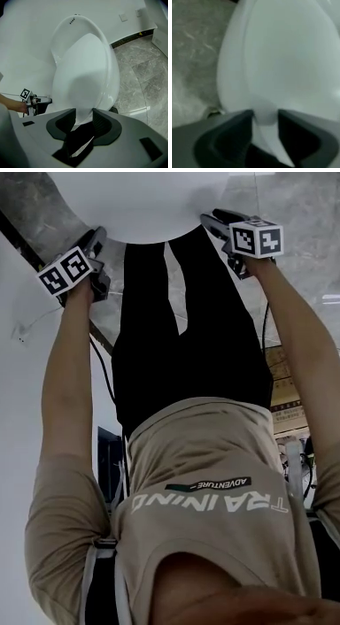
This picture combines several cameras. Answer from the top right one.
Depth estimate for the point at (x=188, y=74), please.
Roughly 0.437 meters.
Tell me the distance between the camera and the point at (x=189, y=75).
Roughly 0.440 meters from the viewpoint.
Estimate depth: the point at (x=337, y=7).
Close to 0.238 meters.
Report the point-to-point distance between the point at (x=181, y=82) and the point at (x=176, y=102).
0.092 meters or so.
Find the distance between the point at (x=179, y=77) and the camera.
That's 0.416 meters.
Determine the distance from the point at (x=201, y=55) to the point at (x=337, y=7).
The distance is about 0.638 meters.
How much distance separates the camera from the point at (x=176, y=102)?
0.409 meters, roughly.
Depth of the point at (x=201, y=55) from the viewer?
0.466 meters, roughly.
